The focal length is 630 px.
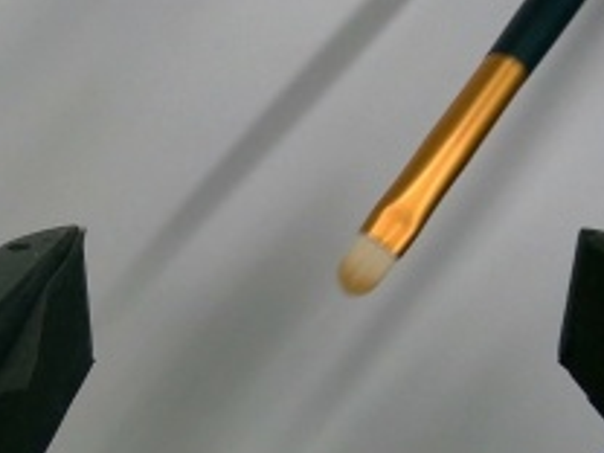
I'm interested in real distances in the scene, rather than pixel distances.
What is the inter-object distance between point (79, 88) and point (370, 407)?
0.11m

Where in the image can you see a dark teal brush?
(524, 21)

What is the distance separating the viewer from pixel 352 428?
17.4 centimetres

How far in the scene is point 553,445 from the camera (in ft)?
0.59

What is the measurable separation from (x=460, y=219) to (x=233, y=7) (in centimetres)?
8.0

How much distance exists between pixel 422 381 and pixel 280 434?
0.136 feet

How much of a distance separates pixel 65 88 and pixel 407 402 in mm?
123

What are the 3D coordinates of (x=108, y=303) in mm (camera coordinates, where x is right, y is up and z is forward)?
(-51, -20, 163)

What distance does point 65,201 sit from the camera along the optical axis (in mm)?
159

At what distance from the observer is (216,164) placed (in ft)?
0.53

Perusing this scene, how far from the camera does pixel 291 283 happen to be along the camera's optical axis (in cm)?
16.7

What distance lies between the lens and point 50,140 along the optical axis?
157mm

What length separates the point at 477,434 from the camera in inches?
7.00

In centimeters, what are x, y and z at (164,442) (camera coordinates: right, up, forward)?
(-3.8, -5.9, 16.9)

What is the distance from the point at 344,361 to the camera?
0.562 feet
